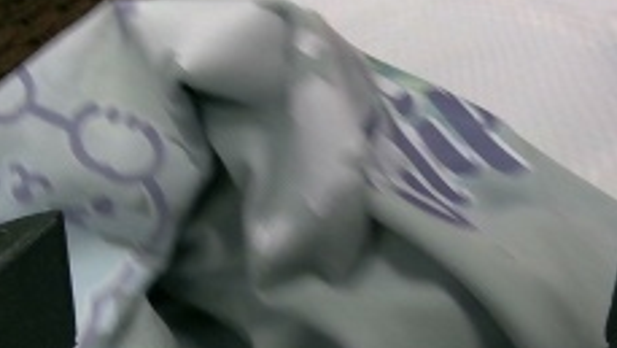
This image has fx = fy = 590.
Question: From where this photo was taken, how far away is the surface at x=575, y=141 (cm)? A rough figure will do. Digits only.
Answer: 26

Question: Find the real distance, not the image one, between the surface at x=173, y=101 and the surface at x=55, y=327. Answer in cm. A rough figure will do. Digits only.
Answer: 5

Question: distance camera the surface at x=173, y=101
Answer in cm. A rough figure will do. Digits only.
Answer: 11

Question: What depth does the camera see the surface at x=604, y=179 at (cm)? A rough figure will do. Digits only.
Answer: 24

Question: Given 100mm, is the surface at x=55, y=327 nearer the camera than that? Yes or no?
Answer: Yes

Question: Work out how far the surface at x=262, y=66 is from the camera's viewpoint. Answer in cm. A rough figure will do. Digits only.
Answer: 11

